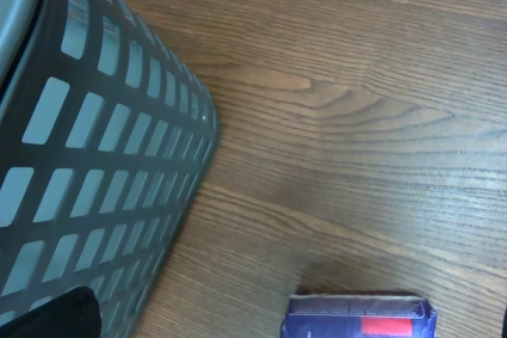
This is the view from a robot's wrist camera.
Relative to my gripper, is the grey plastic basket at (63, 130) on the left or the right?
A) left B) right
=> A
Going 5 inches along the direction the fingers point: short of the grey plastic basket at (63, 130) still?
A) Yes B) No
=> B
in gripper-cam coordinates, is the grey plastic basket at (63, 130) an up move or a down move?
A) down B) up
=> B
